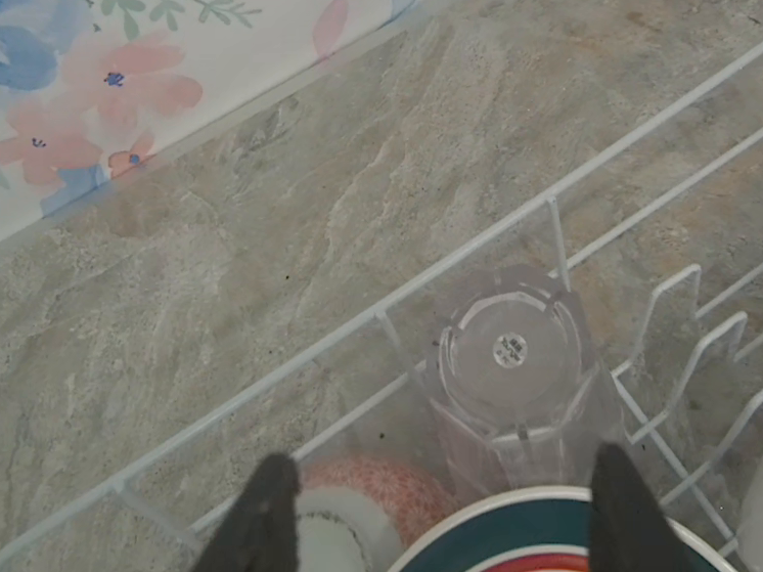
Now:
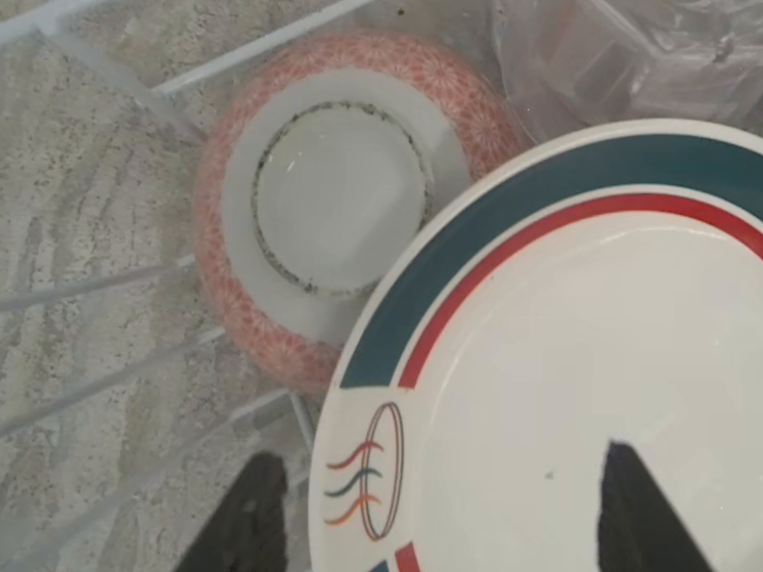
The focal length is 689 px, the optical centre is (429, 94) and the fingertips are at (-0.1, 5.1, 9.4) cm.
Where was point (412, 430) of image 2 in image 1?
out of view
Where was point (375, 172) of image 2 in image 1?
[333, 567]
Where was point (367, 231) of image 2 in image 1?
out of view
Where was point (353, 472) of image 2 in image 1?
out of view
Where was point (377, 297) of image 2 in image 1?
out of view
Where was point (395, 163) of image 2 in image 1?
[345, 556]
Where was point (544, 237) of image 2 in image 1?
out of view
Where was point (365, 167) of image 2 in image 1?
[326, 564]
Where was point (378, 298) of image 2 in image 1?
out of view
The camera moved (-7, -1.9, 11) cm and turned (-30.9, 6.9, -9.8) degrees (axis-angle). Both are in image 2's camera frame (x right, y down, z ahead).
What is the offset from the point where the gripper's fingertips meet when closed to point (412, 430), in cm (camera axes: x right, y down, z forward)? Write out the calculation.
Match in image 1: out of view, so can't triangulate
Depth by eye ≈ 18.3 cm
Right of the camera ≈ -0.4 cm
Down from the camera ≈ 8.3 cm
From the fingertips = (right, down, depth) - fingertips = (-0.4, 8.3, 18.3) - (-0.1, 5.1, 9.4) = (-0.3, 3.2, 8.9) cm
Between the fingers? no
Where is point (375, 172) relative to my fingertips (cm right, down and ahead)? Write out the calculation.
Match in image 1: (333, 567)
Lens distortion: small
Corrected for the turn = (333, 567) rotated by (30.9, -6.9, 9.8) degrees = (230, 119)
Shift in x = 230 - 375 = -145 px
Pixels from centre = 230 - 429 = -199 px
Depth = (focal length × move right - pixels from centre × move ahead) / shift = (689 × (-7) - (-199) × 11) / (-145) = (-4823 - (-2189)) / (-145) = -2634 / (-145) = 18.2 cm
Right of the camera ≈ -1.4 cm
Down from the camera ≈ 1.9 cm
From the fingertips = (right, down, depth) - fingertips = (-1.4, 1.9, 18.2) - (-0.1, 5.1, 9.4) = (-1.3, -3.2, 8.8) cm
Between the fingers? no
